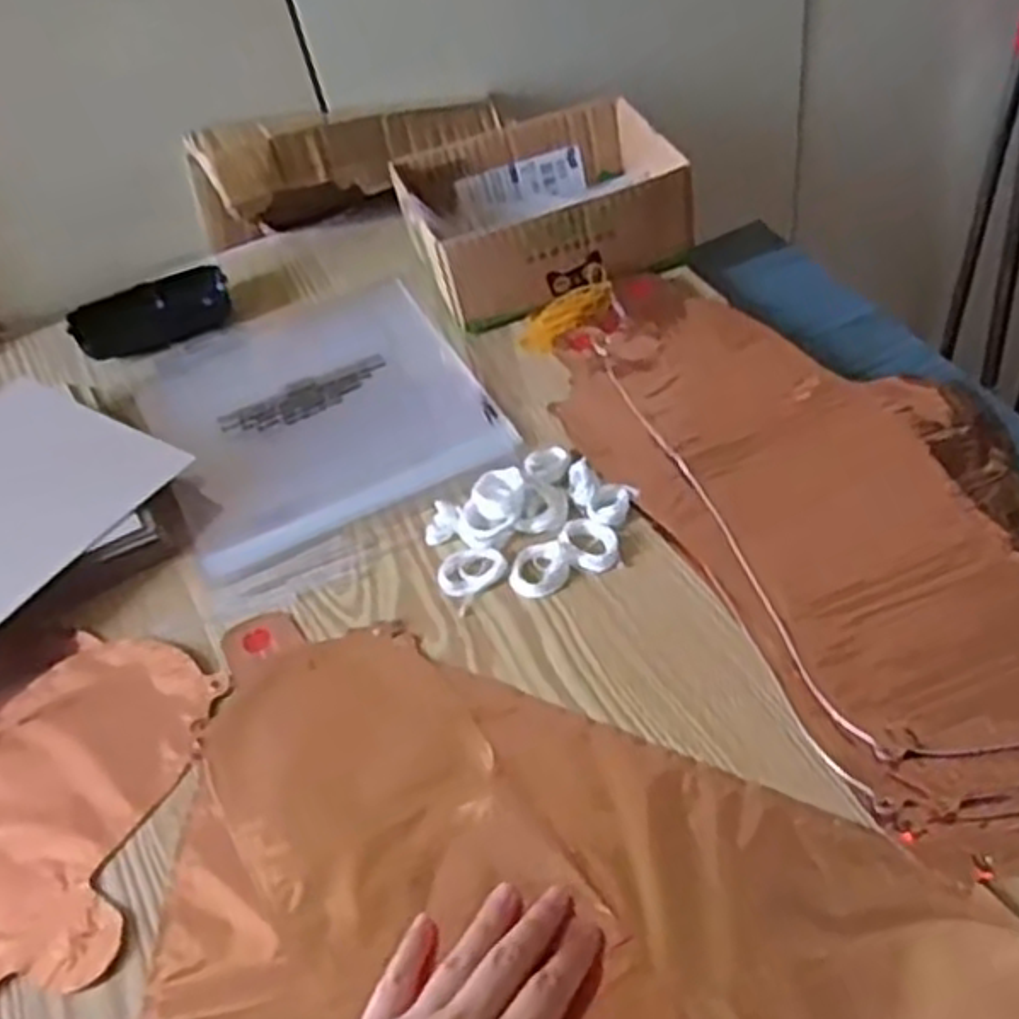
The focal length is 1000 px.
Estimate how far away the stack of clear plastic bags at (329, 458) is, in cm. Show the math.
Opposite edges: (195, 559), (493, 400)
Actual span ≈ 22.0 cm
Apparent span = √((493 − 195)² + (559 − 400)²) = 338 px
Depth = focal length × actual span / apparent span = 1000 × 22.0 / 338 = 65.1 cm
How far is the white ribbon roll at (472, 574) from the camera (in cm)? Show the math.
Opposite edges: (436, 573), (508, 573)
Actual span ≈ 4.0 cm
Apparent span = 508 − 436 = 72 px
Depth = focal length × actual span / apparent span = 1000 × 4.0 / 72 = 55.6 cm
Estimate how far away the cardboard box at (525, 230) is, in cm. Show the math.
Opposite edges: (421, 253), (689, 162)
Actual span ≈ 20.1 cm
Apparent span = √((689 − 421)² + (253 − 162)²) = 283 px
Depth = focal length × actual span / apparent span = 1000 × 20.1 / 283 = 71.0 cm
